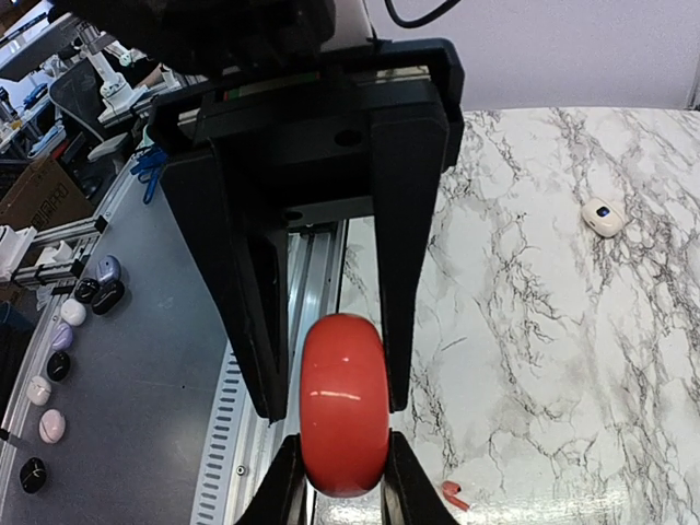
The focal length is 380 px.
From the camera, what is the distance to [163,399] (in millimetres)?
393

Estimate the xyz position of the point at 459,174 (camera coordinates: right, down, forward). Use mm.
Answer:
(164, -117, 492)

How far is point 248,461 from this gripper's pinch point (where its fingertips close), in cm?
28.9

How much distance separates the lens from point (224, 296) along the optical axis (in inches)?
4.05

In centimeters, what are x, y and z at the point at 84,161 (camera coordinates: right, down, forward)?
(-224.6, -86.8, 271.5)

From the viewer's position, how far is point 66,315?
0.499 metres

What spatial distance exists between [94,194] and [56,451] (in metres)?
2.728

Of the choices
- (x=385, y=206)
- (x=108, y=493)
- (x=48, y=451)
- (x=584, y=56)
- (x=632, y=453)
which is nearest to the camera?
(x=385, y=206)

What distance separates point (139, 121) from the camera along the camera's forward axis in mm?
1112

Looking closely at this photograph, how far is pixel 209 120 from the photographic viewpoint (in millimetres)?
104

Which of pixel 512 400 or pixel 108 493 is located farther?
pixel 108 493

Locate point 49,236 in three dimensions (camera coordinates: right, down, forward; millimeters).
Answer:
(-667, -54, 688)

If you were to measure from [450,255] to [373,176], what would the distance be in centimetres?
34.2

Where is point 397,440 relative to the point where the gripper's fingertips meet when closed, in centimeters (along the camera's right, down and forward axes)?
(1.3, -0.7, -0.8)

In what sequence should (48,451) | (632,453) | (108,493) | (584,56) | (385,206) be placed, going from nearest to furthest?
(385,206) < (632,453) < (108,493) < (48,451) < (584,56)

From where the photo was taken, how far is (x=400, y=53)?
3.99 inches

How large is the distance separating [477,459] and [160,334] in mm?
403

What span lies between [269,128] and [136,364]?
0.451 metres

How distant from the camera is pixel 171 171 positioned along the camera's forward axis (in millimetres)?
99

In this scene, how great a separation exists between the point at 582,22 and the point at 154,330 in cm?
83.0

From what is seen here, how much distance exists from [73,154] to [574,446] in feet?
11.175

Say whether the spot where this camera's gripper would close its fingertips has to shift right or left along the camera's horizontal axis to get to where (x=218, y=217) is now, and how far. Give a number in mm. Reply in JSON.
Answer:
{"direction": "left", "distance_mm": 35}

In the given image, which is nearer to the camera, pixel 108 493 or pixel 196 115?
pixel 196 115

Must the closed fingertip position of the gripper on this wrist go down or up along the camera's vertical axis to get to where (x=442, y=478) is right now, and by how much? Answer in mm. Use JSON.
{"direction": "down", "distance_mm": 134}

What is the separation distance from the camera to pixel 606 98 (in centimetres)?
56.2

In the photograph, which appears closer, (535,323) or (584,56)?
(535,323)

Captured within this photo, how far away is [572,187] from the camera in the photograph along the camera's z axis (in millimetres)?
429
